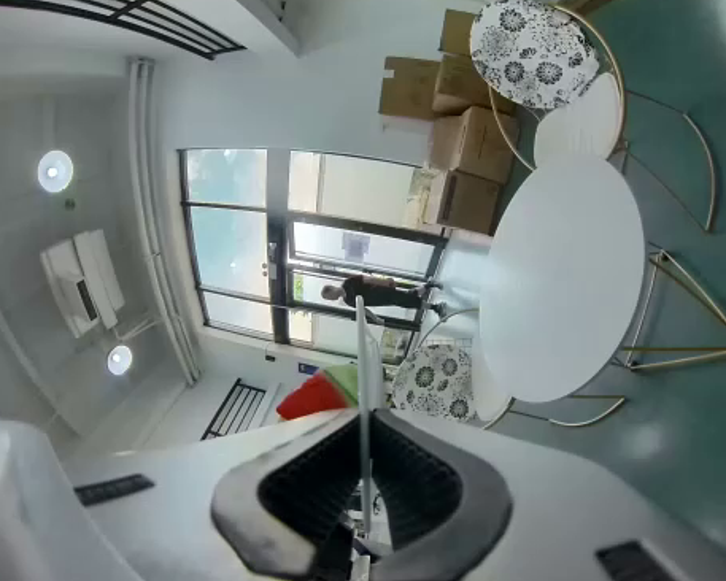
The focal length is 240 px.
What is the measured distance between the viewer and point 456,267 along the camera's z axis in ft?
8.877

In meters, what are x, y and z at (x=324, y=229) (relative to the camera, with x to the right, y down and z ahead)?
(-0.560, -0.893, 3.431)

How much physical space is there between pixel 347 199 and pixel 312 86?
1.511m

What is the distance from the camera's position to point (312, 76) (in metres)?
2.245

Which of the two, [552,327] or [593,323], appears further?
[552,327]

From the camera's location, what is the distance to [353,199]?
3.223 metres

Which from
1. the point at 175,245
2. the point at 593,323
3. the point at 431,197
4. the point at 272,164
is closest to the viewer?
the point at 593,323

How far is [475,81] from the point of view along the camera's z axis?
155.7 cm

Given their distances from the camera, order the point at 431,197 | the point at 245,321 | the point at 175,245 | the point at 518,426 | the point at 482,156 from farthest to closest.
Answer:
the point at 245,321
the point at 175,245
the point at 431,197
the point at 482,156
the point at 518,426

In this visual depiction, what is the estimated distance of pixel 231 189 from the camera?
10.779 ft

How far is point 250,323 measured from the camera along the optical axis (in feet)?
14.739

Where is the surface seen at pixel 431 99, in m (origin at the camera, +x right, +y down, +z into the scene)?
(0.695, -1.988, 2.045)

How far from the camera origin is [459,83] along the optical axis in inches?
62.62

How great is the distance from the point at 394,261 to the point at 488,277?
2928 mm

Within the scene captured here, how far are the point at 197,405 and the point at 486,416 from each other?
5216 mm

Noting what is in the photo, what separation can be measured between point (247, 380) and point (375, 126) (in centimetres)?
519.3

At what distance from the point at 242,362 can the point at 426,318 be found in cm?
373.0

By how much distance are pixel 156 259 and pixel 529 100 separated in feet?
15.876

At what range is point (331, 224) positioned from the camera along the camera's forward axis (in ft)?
11.093

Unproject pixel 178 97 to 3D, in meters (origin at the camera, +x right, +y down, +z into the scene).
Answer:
(-2.677, -2.772, 2.414)

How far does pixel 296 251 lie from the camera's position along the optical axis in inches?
143.78

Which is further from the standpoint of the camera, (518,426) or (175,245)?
(175,245)

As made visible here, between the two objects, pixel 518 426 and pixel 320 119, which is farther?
pixel 320 119
